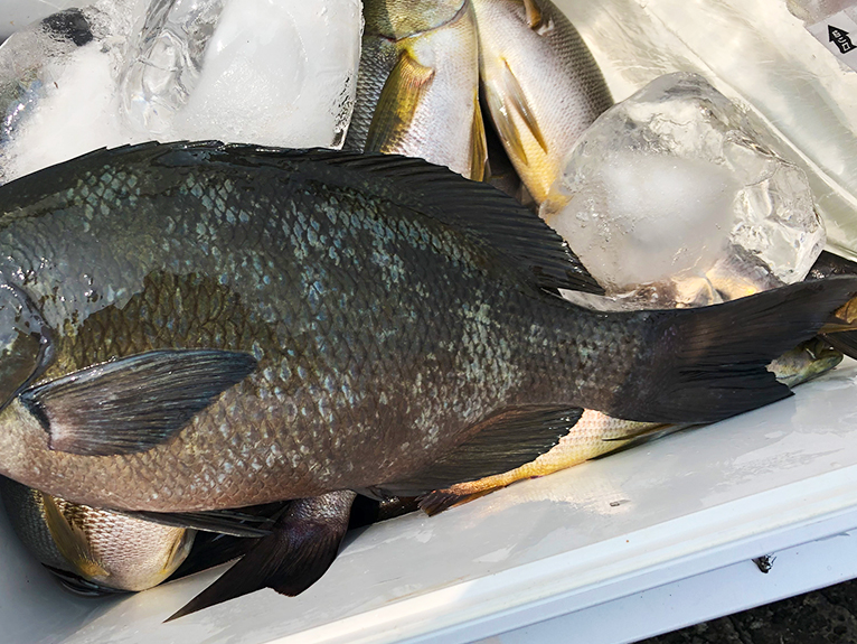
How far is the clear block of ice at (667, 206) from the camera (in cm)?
41.0
